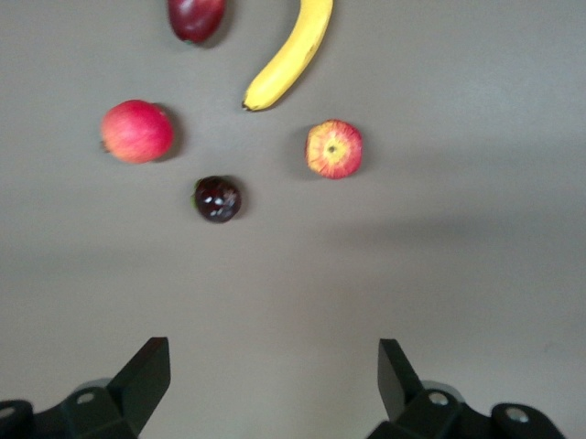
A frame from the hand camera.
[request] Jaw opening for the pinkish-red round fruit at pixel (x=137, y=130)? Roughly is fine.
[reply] 8 cm
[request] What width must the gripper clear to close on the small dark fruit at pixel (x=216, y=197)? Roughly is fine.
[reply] 6 cm
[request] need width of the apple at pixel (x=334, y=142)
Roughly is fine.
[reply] 6 cm
